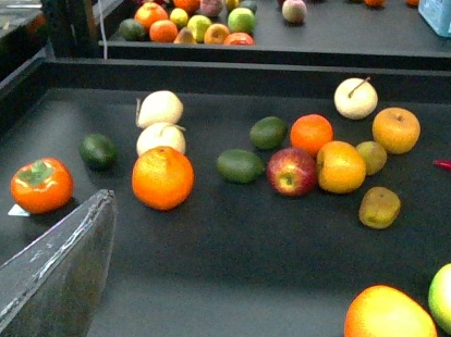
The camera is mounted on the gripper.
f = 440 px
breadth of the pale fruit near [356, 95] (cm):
9
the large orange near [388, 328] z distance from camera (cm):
44
